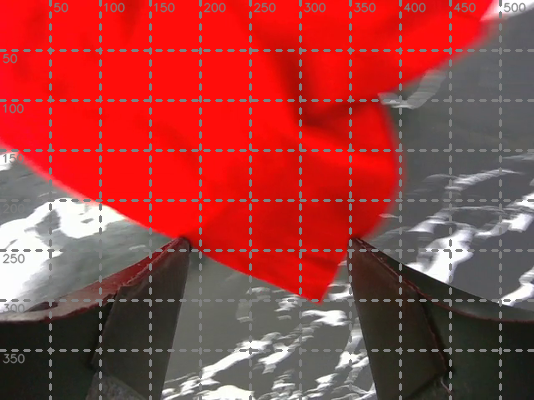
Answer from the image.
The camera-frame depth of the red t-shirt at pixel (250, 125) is 13.2 centimetres.
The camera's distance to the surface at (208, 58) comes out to 12.2 centimetres.
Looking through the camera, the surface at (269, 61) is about 12.3 centimetres away.
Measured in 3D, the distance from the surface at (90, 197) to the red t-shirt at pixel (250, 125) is 7.6 centimetres.
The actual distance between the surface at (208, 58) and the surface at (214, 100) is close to 1.6 centimetres.
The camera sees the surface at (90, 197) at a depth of 14.0 centimetres.
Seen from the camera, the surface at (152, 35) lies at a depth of 11.8 centimetres.
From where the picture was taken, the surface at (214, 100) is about 12.8 centimetres away.
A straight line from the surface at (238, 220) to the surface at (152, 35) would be 8.0 centimetres long.
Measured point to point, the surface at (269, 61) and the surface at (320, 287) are 10.8 centimetres apart.
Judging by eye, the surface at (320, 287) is 16.6 centimetres from the camera.
